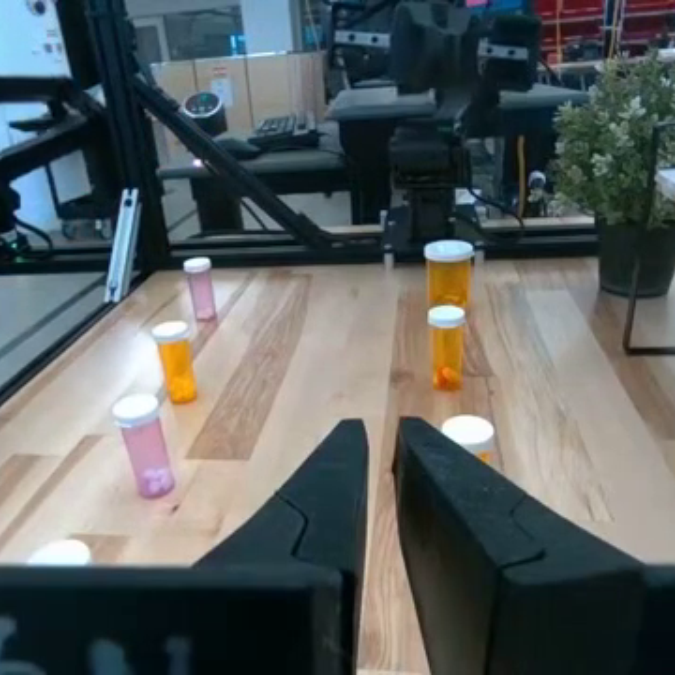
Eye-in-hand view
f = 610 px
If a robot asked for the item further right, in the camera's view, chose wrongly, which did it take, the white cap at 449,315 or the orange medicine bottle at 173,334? the orange medicine bottle
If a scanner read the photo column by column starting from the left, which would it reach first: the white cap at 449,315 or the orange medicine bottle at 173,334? the orange medicine bottle
